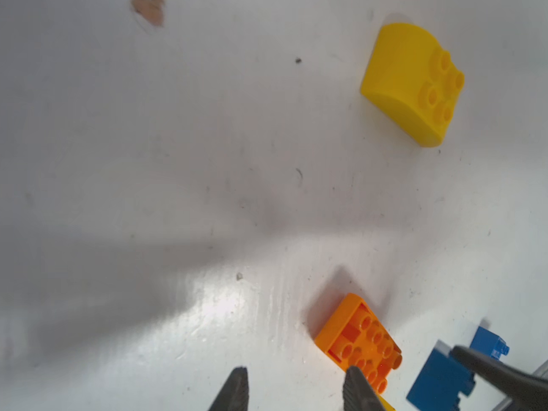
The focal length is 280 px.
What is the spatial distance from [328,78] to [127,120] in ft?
0.280

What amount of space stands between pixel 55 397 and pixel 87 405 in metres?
0.011

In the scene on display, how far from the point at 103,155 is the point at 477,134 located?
0.780 feet

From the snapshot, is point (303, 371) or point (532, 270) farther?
point (532, 270)

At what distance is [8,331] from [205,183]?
72 mm

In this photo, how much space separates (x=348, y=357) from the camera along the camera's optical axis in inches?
6.03

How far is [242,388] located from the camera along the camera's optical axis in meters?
0.085

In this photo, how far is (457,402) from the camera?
0.147m

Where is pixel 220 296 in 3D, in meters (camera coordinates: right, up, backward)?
(-0.023, -0.037, -0.121)

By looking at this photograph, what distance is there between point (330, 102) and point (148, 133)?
0.080 meters

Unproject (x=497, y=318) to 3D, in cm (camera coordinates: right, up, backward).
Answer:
(25.0, -11.9, -31.4)

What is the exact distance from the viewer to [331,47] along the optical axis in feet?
0.414

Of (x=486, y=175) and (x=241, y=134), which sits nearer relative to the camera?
(x=241, y=134)

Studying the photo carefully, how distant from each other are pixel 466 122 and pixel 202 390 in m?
0.223

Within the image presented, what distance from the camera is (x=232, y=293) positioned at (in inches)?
4.87

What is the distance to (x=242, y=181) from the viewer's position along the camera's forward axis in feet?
0.380

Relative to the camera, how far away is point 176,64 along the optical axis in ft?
0.312

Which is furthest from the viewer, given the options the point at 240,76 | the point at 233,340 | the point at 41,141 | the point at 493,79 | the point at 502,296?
the point at 502,296

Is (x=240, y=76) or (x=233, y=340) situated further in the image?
(x=233, y=340)

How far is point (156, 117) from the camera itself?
0.312 feet

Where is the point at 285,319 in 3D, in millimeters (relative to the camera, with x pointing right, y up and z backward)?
(6, -54, -144)

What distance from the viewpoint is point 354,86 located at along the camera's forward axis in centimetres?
13.8

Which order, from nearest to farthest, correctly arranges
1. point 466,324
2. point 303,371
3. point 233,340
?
point 233,340 < point 303,371 < point 466,324
